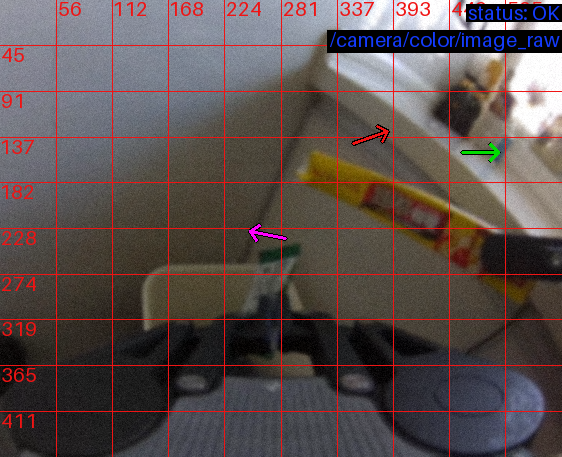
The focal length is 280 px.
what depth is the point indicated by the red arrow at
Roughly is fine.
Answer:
0.25 meters
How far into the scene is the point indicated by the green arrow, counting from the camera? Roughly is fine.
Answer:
0.51 meters
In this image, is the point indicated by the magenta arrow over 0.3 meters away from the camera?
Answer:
Yes
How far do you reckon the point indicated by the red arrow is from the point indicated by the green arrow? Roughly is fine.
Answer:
0.53 meters
